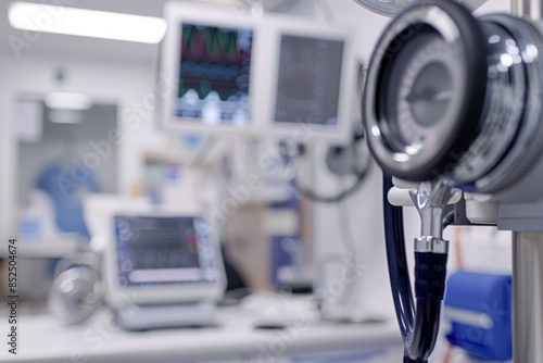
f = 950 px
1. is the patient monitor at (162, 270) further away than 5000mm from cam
Nope.
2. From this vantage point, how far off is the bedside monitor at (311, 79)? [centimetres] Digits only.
280.0
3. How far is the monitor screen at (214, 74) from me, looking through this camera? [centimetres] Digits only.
266.3
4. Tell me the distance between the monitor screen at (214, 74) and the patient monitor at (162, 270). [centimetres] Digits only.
56.3
